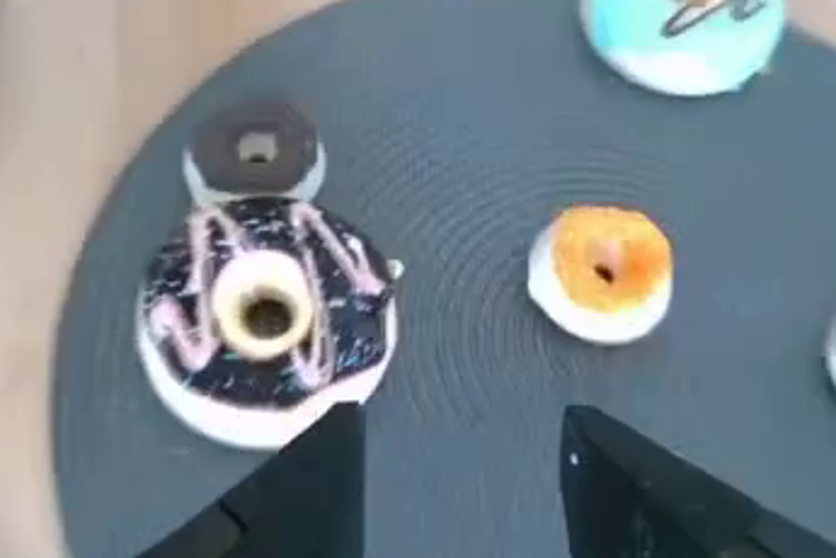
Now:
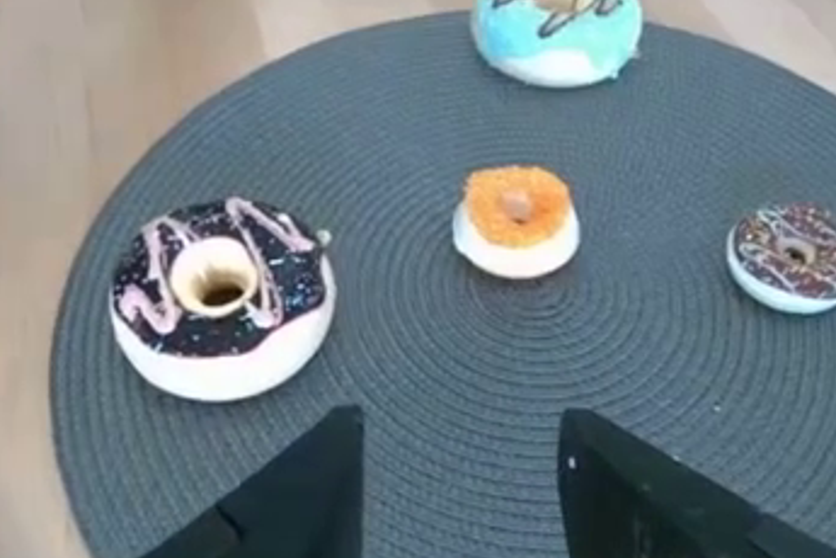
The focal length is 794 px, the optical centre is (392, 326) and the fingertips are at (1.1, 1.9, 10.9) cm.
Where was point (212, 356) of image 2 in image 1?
[246, 404]
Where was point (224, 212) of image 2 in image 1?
[287, 220]
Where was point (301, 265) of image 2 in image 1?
[364, 313]
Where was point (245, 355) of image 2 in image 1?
[283, 413]
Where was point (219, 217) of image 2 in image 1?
[280, 225]
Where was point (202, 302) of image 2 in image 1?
[242, 330]
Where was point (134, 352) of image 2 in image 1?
[157, 377]
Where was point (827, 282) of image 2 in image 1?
out of view
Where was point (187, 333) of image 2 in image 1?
[221, 374]
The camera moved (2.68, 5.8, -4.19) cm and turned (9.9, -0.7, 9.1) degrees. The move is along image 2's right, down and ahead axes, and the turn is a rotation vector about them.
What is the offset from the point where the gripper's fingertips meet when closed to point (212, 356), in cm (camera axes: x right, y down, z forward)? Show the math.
Match in image 1: (246, 404)
Lens distortion: small
Without the rotation = (246, 404) rotated by (-9.9, 0.7, -9.1) degrees = (277, 568)
Parallax in y = 568 - 356 = 212 px
Pixels from centre = 568 - 326 = 242 px
Depth = (focal length · move down - pixels from centre · move ahead) / parallax = (794 · 5.8 - 242 · (-4.19)) / 212 = (4605.2 - (-1013.98)) / 212 = 5619.18 / 212 = 26.5 cm
Right of the camera = (x - centre x) · depth / focal length = (212 - 392) · 26.5 / 794 = -6.0 cm
Down from the camera = (y - centre y) · depth / focal length = (356 - 326) · 26.5 / 794 = 1.0 cm
From the fingertips = (right, down, depth) - fingertips = (-6.0, 1.0, 26.5) - (1.1, 1.9, 10.9) = (-7.1, -0.9, 15.6) cm
If I closed now, would that point be between the fingertips? no
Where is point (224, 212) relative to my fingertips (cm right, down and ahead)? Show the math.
Match in image 1: (287, 220)
Lens distortion: small
Without the rotation = (287, 220) rotated by (-9.9, 0.7, -9.1) degrees = (293, 374)
Parallax in y = 374 - 212 = 162 px
Pixels from centre = 374 - 326 = 48 px
Depth = (focal length · move down - pixels from centre · move ahead) / parallax = (794 · 5.8 - 48 · (-4.19)) / 162 = (4605.2 - (-201.12)) / 162 = 4806.32 / 162 = 29.7 cm
Right of the camera = (x - centre x) · depth / focal length = (224 - 392) · 29.7 / 794 = -6.3 cm
Down from the camera = (y - centre y) · depth / focal length = (212 - 326) · 29.7 / 794 = -4.3 cm
From the fingertips = (right, down, depth) - fingertips = (-6.3, -4.3, 29.7) - (1.1, 1.9, 10.9) = (-7.4, -6.2, 18.8) cm
If I closed now, would that point be between the fingertips? no
